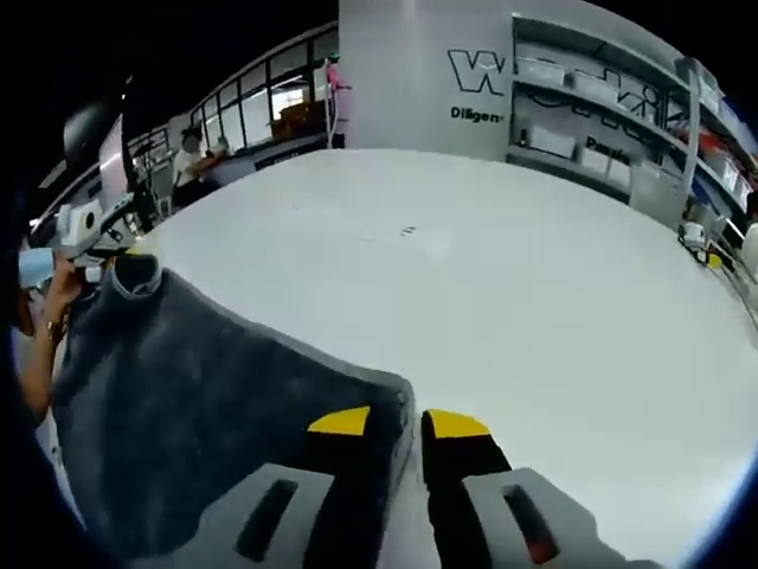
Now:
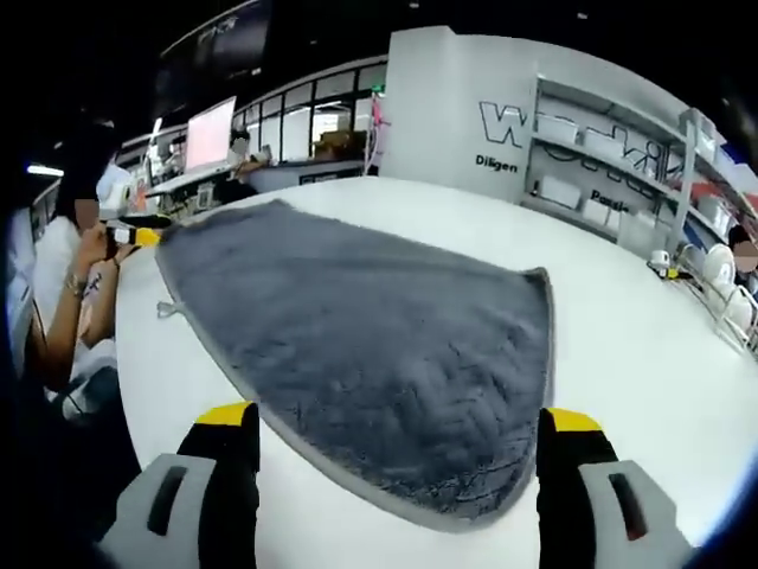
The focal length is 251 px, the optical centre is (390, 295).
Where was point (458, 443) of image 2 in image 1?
out of view
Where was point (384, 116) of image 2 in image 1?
[342, 80]
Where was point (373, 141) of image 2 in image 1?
[333, 109]
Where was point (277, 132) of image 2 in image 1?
[238, 119]
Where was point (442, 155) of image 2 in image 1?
[412, 113]
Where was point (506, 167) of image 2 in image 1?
[486, 117]
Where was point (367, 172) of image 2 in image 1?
[332, 143]
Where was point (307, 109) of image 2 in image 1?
[265, 91]
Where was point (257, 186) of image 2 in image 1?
[218, 179]
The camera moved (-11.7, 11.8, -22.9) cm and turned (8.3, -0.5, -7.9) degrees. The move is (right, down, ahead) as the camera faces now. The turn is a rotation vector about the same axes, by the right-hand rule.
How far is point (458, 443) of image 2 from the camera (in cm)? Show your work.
Match in image 1: out of view, so can't triangulate
Estimated depth ≈ 12.7 cm
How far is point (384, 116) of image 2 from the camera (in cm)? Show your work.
Match in image 1: (342, 80)
Lens distortion: too large to triangulate
Estimated depth ≈ 235.0 cm
